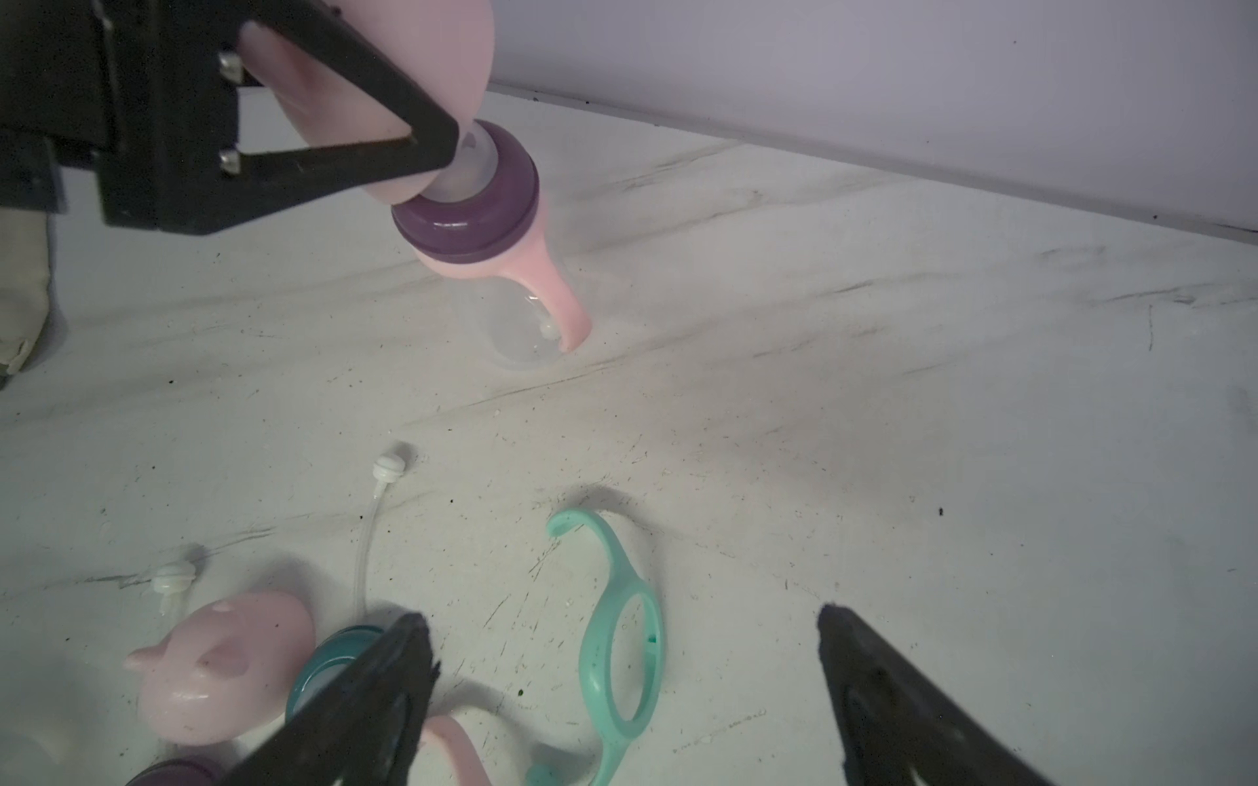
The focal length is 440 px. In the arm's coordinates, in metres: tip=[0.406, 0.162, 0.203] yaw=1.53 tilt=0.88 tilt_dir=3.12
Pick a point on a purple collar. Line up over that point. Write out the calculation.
Purple collar: pixel (475, 205)
Spot straight below the gripper: (630, 610)
Offset right in the picture ~ -0.064 m
Offset up in the picture ~ 0.148 m
Picture right, in the arm's axes = (cos(yaw), sin(yaw)) = (cos(1.53), sin(1.53)) = (0.041, 0.999)
Picture up, in the arm's axes = (-sin(yaw), cos(yaw)) = (-0.999, 0.041)
Move = offset right * picture right + offset up * picture up = -0.064 * (0.041, 0.999) + 0.148 * (-0.999, 0.041) = (-0.150, -0.058) m
New position = tip + move = (0.406, 0.162) + (-0.150, -0.058) = (0.256, 0.104) m
Length of the move = sqrt((-0.150)**2 + (-0.058)**2) = 0.161 m
Lined up before the move (within 0.02 m)? 0.161 >= 0.02, so no
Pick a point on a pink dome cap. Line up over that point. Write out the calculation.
Pink dome cap: pixel (439, 50)
Spot straight below the gripper: (630, 610)
Offset right in the picture ~ -0.059 m
Offset up in the picture ~ 0.158 m
Picture right, in the arm's axes = (cos(yaw), sin(yaw)) = (cos(1.53), sin(1.53)) = (0.041, 0.999)
Picture up, in the arm's axes = (-sin(yaw), cos(yaw)) = (-0.999, 0.041)
Move = offset right * picture right + offset up * picture up = -0.059 * (0.041, 0.999) + 0.158 * (-0.999, 0.041) = (-0.160, -0.052) m
New position = tip + move = (0.406, 0.162) + (-0.160, -0.052) = (0.246, 0.110) m
Length of the move = sqrt((-0.160)**2 + (-0.052)**2) = 0.168 m
Lined up before the move (within 0.02 m)? 0.168 >= 0.02, so no
